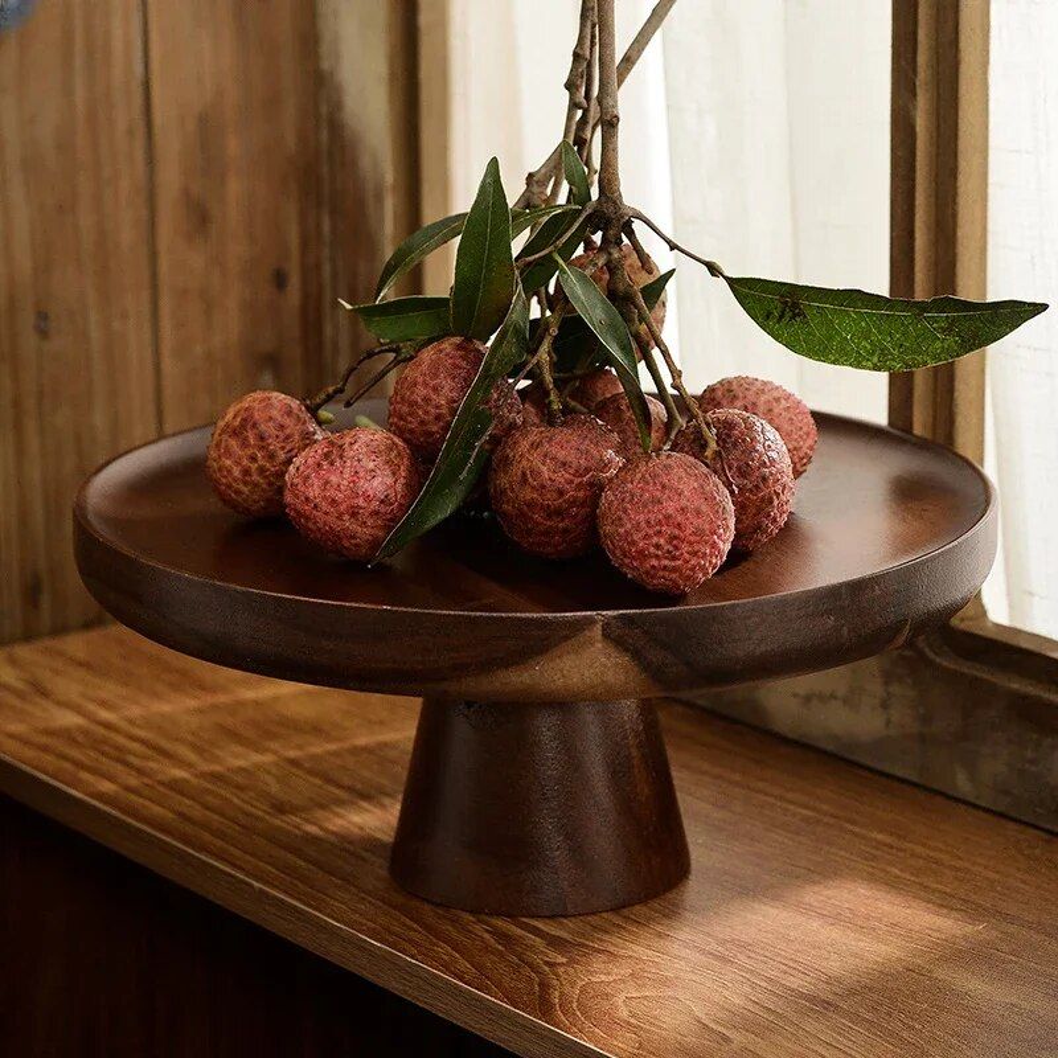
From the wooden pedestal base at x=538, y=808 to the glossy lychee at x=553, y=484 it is 0.108 metres.
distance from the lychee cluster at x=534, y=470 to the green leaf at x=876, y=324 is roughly 0.096 metres
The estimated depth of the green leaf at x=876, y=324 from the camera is 0.648 metres.
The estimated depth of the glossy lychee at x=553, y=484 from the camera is 0.640 metres.
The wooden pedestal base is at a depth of 0.700 metres.
